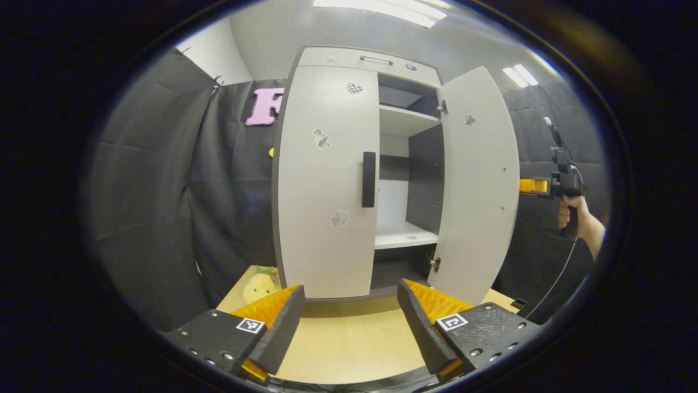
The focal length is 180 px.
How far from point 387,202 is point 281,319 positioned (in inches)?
29.35

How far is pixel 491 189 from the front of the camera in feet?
1.04

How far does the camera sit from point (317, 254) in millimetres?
452

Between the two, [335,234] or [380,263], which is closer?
[335,234]

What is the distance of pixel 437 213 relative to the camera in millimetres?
568

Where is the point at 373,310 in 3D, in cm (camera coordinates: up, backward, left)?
(-50.5, -56.0, -10.5)

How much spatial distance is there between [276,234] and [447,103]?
2.310ft

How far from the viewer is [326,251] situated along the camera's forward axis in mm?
456

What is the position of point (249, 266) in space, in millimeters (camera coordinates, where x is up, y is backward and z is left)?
(-482, -903, 619)

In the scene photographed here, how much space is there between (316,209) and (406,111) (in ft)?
1.49

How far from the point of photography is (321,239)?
1.478 ft

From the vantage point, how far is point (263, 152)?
2.938 feet

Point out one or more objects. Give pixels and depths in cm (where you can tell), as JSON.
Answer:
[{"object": "wooden table", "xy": [349, 344]}, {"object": "yellow plush toy", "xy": [260, 287], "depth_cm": 48.2}, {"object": "black upright handle", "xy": [369, 179], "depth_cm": 41.7}, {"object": "drawer", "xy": [376, 60]}, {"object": "grey shoe cabinet", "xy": [326, 185], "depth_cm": 44.0}]

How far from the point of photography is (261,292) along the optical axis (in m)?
0.47

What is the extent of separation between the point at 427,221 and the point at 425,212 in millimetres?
47

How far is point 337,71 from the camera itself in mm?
403

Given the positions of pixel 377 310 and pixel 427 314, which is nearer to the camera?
pixel 427 314

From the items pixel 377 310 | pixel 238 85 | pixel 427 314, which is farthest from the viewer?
pixel 238 85
